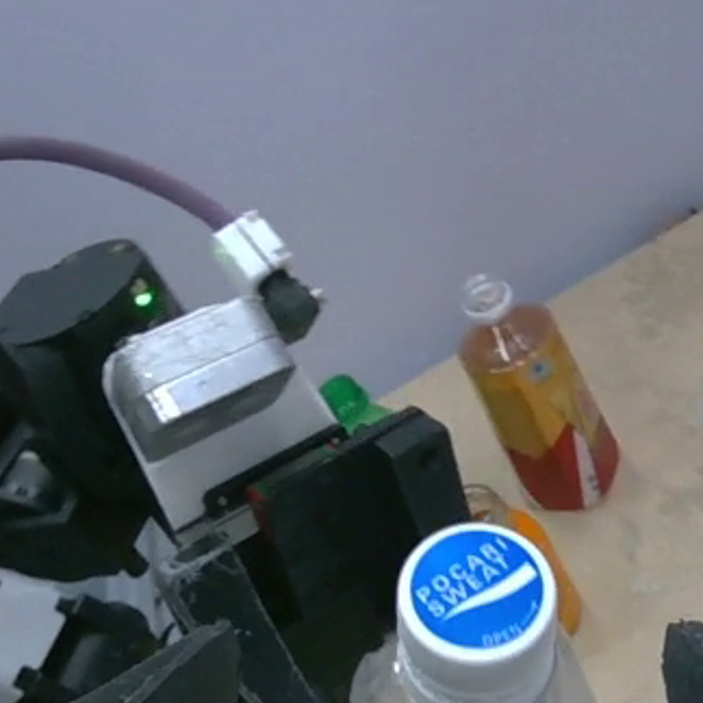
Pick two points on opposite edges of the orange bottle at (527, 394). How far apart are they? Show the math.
Actual size: about 6.4 cm
Opposite edges: (489, 413), (578, 369)
Size in pixels = sqrt((578 - 489)^2 + (413 - 369)^2) = 99 px
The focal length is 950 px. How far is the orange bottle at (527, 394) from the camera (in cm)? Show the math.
Distance = focal length * actual size / size in pixels = 950 * 6.4 / 99 = 61.4 cm
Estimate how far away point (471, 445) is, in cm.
75.2
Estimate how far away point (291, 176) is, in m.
0.746
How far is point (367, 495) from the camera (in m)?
0.299
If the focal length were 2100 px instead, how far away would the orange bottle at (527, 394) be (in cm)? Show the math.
Distance = focal length * actual size / size in pixels = 2100 * 6.4 / 99 = 135.8 cm
